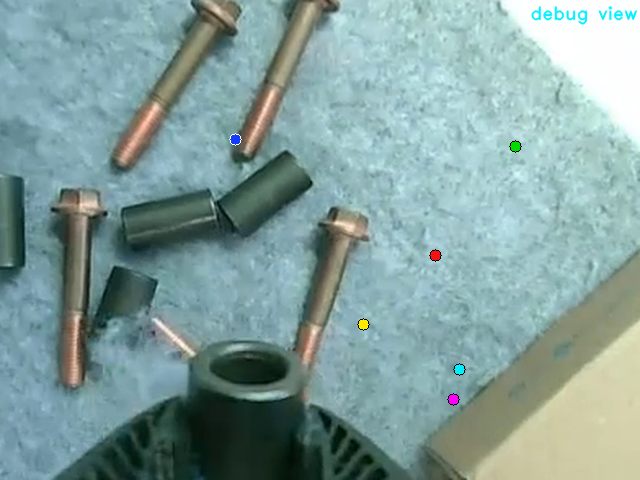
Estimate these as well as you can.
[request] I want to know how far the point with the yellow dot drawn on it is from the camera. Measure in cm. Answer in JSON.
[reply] {"estimate_cm": 28.8}
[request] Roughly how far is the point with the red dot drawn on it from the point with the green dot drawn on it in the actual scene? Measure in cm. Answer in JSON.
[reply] {"estimate_cm": 5.4}
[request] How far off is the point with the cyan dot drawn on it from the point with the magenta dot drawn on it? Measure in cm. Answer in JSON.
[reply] {"estimate_cm": 1.2}
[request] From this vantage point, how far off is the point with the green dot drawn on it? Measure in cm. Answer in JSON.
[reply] {"estimate_cm": 30.0}
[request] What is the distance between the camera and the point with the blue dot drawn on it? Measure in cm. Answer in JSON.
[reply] {"estimate_cm": 28.6}
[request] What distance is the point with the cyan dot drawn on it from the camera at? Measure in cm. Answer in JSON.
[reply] {"estimate_cm": 29.3}
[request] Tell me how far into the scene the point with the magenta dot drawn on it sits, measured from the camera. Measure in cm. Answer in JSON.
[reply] {"estimate_cm": 29.2}
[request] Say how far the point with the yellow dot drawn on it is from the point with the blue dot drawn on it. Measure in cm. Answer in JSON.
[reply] {"estimate_cm": 8.7}
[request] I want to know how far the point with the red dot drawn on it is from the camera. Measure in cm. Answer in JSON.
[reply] {"estimate_cm": 29.4}
